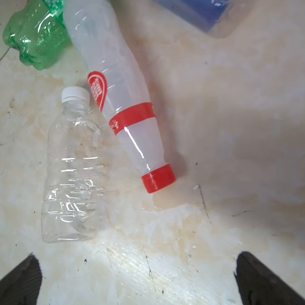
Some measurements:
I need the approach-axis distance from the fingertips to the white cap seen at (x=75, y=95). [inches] That'd be 7 inches.
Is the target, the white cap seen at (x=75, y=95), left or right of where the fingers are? Pretty sure it's left.
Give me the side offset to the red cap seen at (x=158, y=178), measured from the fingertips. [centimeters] I'd say 2 centimeters to the right.
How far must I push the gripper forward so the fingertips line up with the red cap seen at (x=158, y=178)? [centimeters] That'd be 9 centimeters.
